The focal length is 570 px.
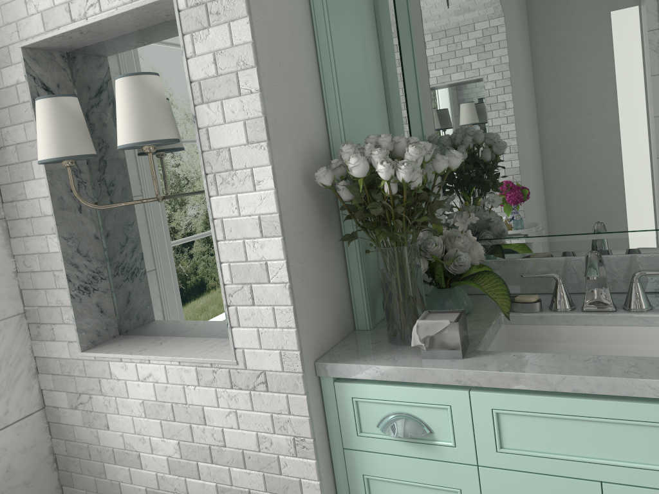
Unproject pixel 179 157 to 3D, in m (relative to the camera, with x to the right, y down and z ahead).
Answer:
(-0.51, -0.22, 1.95)

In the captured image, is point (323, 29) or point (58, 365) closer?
point (323, 29)

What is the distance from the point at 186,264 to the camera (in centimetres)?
201

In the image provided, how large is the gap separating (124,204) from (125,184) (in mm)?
156

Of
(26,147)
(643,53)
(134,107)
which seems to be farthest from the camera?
(26,147)

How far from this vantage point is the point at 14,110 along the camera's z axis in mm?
2016

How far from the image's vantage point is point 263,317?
167 cm

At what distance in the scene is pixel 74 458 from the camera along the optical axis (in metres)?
2.20

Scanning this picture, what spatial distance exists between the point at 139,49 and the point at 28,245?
0.84 m

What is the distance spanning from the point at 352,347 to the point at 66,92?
4.55 feet

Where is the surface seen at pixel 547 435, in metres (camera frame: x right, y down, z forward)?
(0.55, 0.53, 1.43)

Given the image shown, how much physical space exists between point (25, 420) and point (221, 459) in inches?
33.9

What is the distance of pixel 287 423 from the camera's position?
1695 mm

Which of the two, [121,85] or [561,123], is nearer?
[121,85]

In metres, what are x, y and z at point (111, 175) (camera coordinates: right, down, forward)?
(-0.81, -0.18, 2.11)

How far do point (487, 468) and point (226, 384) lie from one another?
799mm

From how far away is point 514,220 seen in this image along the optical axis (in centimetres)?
208

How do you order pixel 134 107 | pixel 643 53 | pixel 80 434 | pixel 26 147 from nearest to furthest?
pixel 134 107
pixel 643 53
pixel 26 147
pixel 80 434

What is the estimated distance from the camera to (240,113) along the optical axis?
159 centimetres

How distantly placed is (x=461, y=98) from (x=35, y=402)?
1.98 meters

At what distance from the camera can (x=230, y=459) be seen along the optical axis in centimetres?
182

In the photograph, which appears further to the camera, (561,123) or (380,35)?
(380,35)

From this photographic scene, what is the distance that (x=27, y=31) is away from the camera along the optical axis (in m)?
1.92
